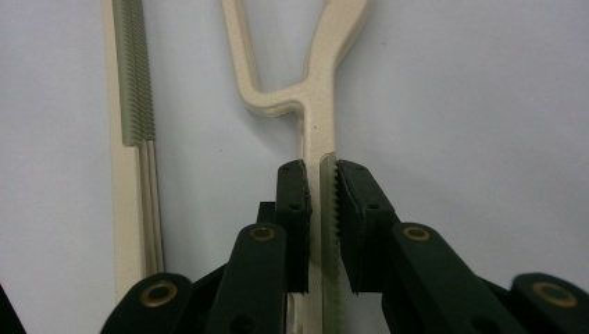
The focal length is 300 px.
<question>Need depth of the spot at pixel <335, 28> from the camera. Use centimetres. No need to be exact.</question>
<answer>10 cm</answer>
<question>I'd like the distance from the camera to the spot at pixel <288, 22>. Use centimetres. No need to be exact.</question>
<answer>14 cm</answer>
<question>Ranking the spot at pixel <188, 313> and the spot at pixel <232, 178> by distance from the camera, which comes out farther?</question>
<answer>The spot at pixel <232, 178></answer>
